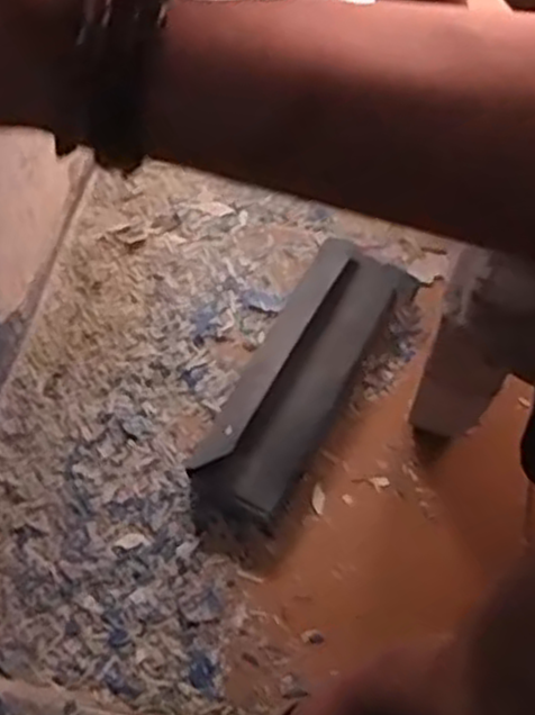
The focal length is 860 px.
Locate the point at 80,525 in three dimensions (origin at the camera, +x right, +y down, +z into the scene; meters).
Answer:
(-0.132, 0.119, 0.605)

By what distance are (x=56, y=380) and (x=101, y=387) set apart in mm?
35

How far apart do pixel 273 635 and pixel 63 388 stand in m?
0.244

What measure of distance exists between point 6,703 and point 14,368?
0.811 feet

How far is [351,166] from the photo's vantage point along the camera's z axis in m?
0.252

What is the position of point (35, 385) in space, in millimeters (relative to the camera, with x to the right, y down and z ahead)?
(-176, 22, 658)

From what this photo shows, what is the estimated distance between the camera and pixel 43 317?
0.686m

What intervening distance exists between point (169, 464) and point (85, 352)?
0.117 metres

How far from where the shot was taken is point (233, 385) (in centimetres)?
65.9

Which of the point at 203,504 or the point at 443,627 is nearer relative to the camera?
the point at 443,627

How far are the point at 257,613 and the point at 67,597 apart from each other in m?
0.129

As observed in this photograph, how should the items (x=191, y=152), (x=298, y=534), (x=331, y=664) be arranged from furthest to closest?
(x=298, y=534) → (x=331, y=664) → (x=191, y=152)

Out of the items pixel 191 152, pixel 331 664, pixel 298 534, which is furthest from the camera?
pixel 298 534

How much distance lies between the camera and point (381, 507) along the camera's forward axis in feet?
2.010

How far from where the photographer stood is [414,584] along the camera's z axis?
1.864 feet

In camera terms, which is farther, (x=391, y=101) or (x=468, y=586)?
(x=468, y=586)

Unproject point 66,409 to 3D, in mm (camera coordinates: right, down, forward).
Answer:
(-150, 40, 648)

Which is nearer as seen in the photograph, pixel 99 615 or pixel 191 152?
pixel 191 152

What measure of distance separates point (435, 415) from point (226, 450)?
15.2 centimetres

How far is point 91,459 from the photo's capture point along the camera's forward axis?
62.9cm

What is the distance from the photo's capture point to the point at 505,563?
59.1 cm

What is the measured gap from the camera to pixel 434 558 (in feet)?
1.905

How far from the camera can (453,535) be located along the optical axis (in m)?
0.591
